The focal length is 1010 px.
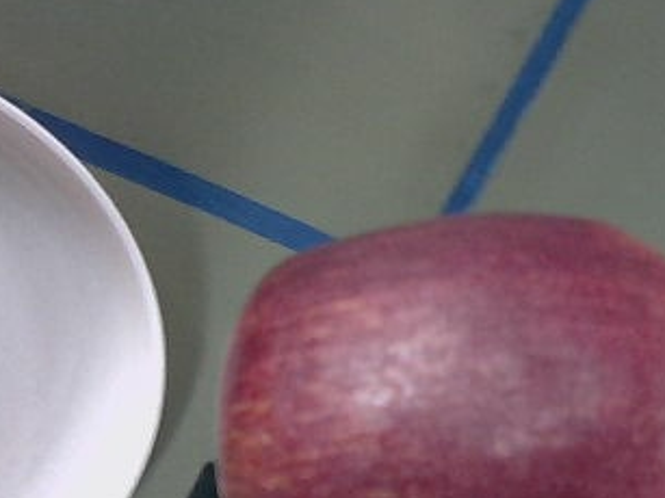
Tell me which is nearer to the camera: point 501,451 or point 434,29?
point 501,451

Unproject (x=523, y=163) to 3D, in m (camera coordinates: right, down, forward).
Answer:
(0.066, -0.029, 0.345)

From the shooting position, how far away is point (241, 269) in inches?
13.30

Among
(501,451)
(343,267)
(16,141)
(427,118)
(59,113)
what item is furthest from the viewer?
(427,118)

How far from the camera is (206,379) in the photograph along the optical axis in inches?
13.67

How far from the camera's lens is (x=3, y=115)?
28.7 centimetres

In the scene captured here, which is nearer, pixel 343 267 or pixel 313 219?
pixel 343 267

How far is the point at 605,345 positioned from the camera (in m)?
0.125

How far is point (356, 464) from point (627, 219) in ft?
0.850

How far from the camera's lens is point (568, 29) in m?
0.334

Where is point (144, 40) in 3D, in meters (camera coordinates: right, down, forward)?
(-0.056, -0.063, 0.312)

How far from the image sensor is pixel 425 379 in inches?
4.95

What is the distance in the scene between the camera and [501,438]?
0.120 meters

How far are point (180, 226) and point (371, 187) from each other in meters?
0.063

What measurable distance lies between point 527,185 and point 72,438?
0.172m

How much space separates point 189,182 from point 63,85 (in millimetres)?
47

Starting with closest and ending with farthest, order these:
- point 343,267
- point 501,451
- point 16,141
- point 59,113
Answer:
point 501,451, point 343,267, point 16,141, point 59,113

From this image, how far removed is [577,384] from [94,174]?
22.6 cm

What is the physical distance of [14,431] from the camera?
13.12 inches

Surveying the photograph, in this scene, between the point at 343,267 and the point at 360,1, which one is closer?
the point at 343,267

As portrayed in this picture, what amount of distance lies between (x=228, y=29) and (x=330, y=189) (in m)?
0.060

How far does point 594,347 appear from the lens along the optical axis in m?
0.125

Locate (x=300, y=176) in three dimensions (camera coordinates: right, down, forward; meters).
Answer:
(-0.010, -0.024, 0.332)
